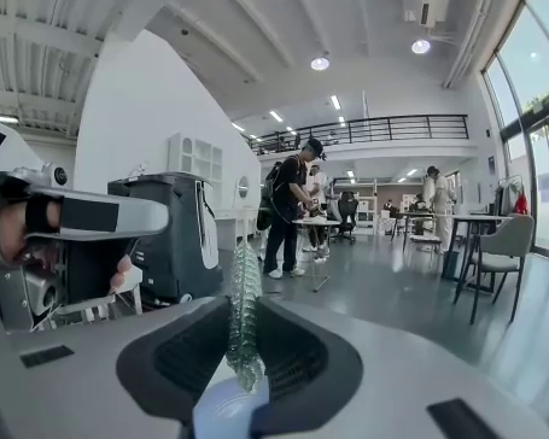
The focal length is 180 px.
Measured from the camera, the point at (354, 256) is 3.01 m away.
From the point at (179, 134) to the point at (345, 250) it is 3.45 m.
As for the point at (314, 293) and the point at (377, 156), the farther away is the point at (377, 156).
